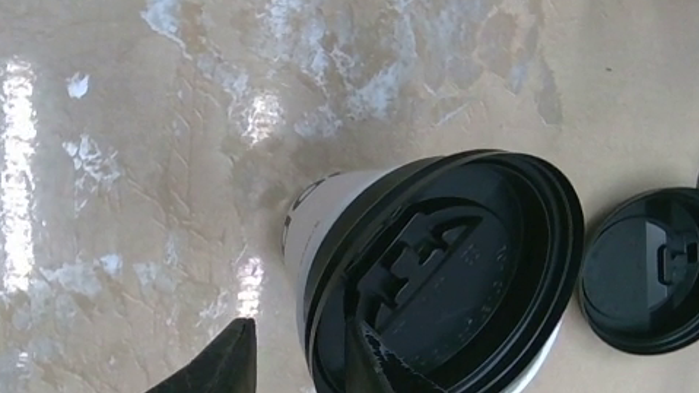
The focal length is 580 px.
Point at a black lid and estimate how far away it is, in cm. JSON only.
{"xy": [664, 268], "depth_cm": 31.0}
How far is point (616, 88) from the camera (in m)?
0.291
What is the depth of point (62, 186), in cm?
24.8
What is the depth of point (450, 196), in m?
0.161
